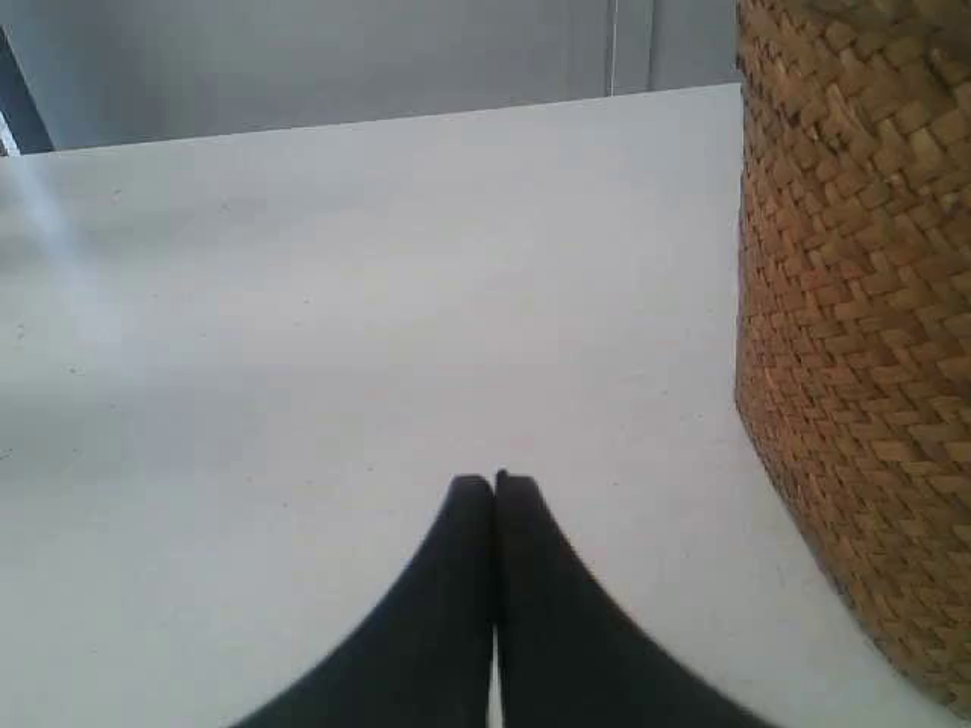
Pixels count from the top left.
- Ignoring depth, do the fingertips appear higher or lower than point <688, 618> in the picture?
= higher
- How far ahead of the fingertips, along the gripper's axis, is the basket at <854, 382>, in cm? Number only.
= 8.4
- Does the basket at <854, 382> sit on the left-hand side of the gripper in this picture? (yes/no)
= no
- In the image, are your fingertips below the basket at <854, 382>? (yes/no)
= yes
